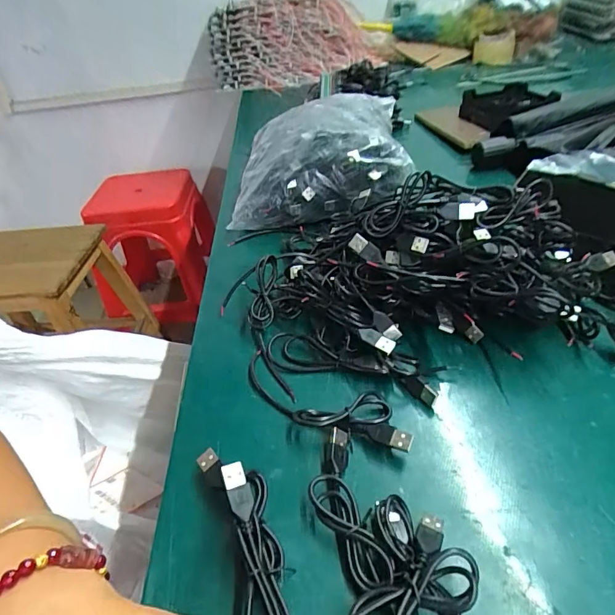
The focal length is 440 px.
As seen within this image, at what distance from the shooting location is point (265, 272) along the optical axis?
1.348 feet

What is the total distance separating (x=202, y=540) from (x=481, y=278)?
0.28 meters

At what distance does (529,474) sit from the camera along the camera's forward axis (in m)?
0.28

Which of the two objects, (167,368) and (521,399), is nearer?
(521,399)

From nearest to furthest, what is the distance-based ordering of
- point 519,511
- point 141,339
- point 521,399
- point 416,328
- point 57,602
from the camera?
1. point 57,602
2. point 519,511
3. point 521,399
4. point 416,328
5. point 141,339

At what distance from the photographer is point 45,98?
122.3 centimetres

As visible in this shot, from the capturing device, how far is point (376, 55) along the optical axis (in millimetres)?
1216

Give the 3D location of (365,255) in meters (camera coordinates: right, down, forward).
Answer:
(0.048, -0.043, 0.366)

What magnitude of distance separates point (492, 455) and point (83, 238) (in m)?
1.00

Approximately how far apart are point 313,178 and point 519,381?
0.31 metres

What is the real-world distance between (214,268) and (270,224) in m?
0.09

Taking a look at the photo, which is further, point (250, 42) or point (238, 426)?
point (250, 42)

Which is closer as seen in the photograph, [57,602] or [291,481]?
[57,602]

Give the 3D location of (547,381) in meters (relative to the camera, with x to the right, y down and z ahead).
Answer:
(0.191, 0.059, 0.351)

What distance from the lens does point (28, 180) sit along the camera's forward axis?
4.741 ft

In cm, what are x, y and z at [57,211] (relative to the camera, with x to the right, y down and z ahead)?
(-87.8, -33.9, 155.0)

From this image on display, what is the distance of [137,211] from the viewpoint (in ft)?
3.94

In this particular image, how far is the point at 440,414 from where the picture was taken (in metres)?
0.33

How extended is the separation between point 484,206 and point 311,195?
7.92 inches

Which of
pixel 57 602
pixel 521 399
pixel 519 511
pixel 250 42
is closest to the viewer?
pixel 57 602

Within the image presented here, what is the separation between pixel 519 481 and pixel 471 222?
0.21 meters

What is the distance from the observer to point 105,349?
2.094 feet

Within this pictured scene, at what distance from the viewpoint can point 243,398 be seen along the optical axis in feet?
1.13
